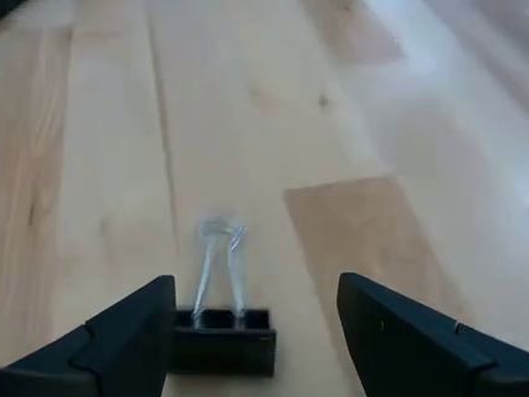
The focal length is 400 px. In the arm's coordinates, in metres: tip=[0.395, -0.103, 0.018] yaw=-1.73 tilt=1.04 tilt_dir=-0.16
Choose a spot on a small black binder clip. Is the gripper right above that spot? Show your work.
Small black binder clip: pixel (223, 341)
Where the gripper would land: (256, 320)
Offset right in the picture ≈ -0.010 m
Offset up in the picture ≈ -0.008 m
Picture right, in the arm's axes = (cos(yaw), sin(yaw)) = (cos(-1.73), sin(-1.73)) = (-0.159, -0.987)
Picture up, in the arm's axes = (-sin(yaw), cos(yaw)) = (0.987, -0.159)
Move = offset right * picture right + offset up * picture up = -0.010 * (-0.159, -0.987) + (-0.008) * (0.987, -0.159) = (-0.006, 0.011) m
New position = tip + move = (0.395, -0.103) + (-0.006, 0.011) = (0.389, -0.092) m
Length of the move = sqrt((-0.006)^2 + 0.011^2) = 0.013 m
Lined up (within 0.02 m)? 0.013 < 0.02, so yes
